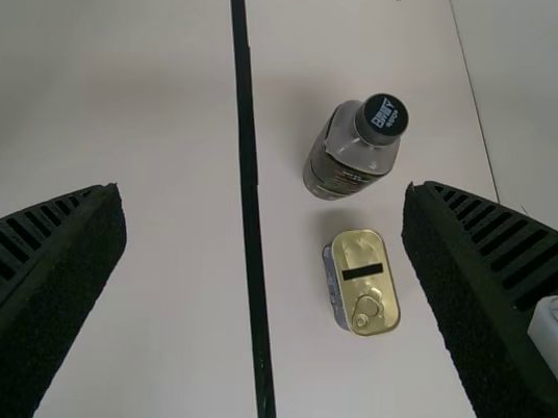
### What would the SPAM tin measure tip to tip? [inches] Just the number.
3.9

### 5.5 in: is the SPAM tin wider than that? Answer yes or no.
No.

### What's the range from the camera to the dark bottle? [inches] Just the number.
14.0

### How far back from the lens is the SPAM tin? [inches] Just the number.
15.8

